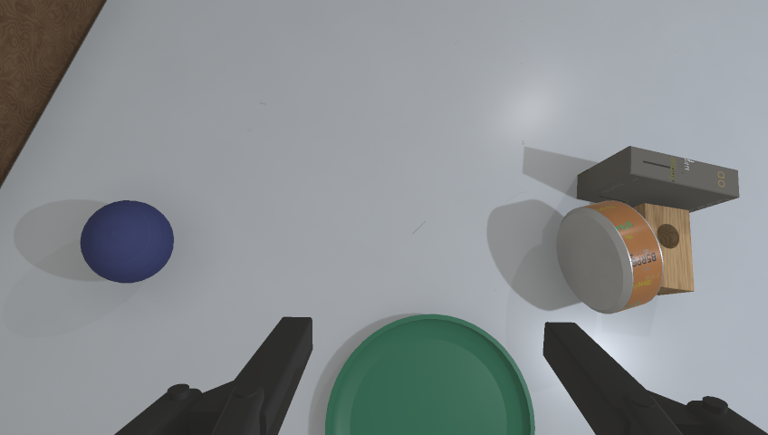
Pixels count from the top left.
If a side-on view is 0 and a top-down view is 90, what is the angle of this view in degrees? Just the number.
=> 73
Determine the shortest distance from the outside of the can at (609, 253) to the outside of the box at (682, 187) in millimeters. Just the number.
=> 16
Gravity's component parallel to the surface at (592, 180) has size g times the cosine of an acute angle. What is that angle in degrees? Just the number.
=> 0
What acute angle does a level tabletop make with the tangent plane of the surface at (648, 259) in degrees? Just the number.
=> 13
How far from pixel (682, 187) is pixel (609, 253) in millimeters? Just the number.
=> 91
